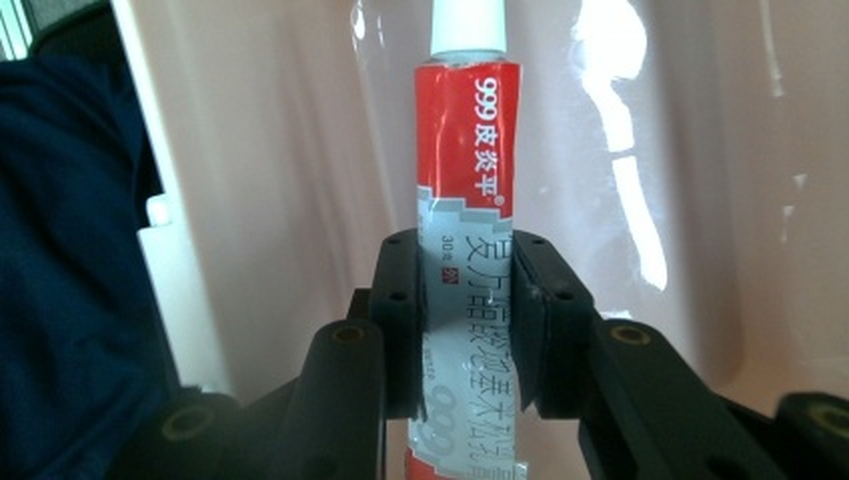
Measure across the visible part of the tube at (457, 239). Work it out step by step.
Actual size ≈ 2.0 cm
Edge pixels: (418, 239), (510, 240)
Apparent size = √((510 - 418)² + (240 - 239)²) = 92 px
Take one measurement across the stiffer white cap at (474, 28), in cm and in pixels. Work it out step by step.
Actual size ≈ 1.4 cm
Edge pixels: (433, 28), (503, 28)
Apparent size = 503 - 433 = 70 px
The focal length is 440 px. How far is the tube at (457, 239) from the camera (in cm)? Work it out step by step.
Distance = focal length × actual size / apparent size = 440 × 2.0 / 92 = 9.6 cm
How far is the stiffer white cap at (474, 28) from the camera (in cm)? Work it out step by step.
Distance = focal length × actual size / apparent size = 440 × 1.4 / 70 = 8.8 cm
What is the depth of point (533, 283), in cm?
8.4
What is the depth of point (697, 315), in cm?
18.4
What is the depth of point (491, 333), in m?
0.095
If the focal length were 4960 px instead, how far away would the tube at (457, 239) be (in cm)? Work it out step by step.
Distance = focal length × actual size / apparent size = 4960 × 2.0 / 92 = 107.8 cm
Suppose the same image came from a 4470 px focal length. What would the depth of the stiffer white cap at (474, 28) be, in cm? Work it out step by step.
Distance = focal length × actual size / apparent size = 4470 × 1.4 / 70 = 89.4 cm
